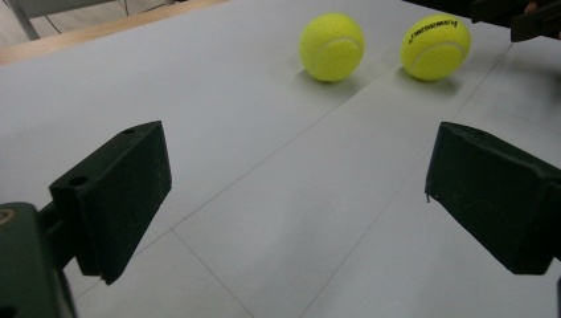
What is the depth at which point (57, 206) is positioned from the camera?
0.060 m

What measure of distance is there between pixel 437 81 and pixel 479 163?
11.70 inches

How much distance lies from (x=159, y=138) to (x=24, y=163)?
0.191 m

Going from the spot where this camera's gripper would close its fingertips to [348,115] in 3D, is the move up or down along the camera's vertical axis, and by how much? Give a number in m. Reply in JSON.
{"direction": "up", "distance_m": 0.036}

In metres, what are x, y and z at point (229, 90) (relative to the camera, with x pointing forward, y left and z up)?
(0.290, 0.051, 0.069)

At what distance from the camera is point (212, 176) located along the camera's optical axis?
0.209m

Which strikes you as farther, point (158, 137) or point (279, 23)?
point (279, 23)

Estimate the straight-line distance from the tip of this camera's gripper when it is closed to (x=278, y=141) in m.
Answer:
0.133

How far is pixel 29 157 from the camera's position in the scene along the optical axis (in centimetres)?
21.2

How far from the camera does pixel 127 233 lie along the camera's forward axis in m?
0.072

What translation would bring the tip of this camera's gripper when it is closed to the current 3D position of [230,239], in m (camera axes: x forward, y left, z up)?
(0.067, 0.035, -0.053)

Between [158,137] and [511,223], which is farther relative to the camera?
[158,137]

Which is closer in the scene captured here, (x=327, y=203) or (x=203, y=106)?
(x=327, y=203)

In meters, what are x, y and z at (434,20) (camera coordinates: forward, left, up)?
(0.286, -0.155, 0.139)

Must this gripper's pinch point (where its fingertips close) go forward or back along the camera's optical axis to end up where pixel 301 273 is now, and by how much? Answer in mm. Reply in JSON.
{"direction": "forward", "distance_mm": 55}

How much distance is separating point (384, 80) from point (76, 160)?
0.997 feet

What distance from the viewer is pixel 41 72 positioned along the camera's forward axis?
298 mm

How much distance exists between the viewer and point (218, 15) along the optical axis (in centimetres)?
43.3

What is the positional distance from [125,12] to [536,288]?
2706 millimetres

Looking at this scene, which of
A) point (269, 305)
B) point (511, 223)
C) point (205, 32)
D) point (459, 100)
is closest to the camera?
point (511, 223)

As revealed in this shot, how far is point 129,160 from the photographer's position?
7.3 cm

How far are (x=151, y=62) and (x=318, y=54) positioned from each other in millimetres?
188

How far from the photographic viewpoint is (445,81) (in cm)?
32.7

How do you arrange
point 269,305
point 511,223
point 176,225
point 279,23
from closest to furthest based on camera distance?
point 511,223 → point 269,305 → point 176,225 → point 279,23

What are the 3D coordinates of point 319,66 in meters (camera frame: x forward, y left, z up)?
(0.282, -0.039, 0.091)

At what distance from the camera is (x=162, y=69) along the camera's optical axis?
1.027 ft

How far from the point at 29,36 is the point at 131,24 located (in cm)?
138.0
